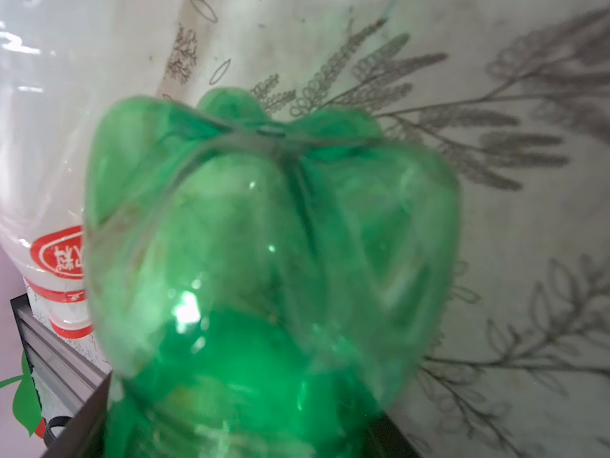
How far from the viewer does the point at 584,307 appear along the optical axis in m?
0.072

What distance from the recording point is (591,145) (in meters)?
0.064

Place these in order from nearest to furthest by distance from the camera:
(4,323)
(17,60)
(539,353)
1. (17,60)
2. (539,353)
3. (4,323)

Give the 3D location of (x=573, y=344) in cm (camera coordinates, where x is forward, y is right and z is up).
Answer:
(7.5, 4.7, -1.9)

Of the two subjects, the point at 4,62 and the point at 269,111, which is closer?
the point at 4,62

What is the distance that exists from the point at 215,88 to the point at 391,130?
0.177ft

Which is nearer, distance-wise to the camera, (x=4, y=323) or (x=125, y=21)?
(x=125, y=21)

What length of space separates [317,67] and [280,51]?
0.012 metres

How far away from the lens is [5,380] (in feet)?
1.121

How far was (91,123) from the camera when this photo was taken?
7.1 centimetres

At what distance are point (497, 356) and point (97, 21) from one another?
102mm

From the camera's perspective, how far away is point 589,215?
6.7cm

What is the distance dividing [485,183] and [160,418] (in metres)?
0.073

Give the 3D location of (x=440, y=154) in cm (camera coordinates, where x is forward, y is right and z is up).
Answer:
(7.5, 2.6, 1.5)

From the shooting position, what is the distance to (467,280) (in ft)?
0.263

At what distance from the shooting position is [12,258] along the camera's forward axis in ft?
0.344

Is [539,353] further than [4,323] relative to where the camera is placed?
No

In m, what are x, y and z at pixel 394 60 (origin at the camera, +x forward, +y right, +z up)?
(0.073, 0.018, 0.033)

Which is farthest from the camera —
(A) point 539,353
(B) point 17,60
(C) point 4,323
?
(C) point 4,323

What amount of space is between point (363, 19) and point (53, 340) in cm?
35.1

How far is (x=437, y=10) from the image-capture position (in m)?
0.067

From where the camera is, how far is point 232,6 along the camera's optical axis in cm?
8.8

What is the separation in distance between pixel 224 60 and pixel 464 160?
67mm
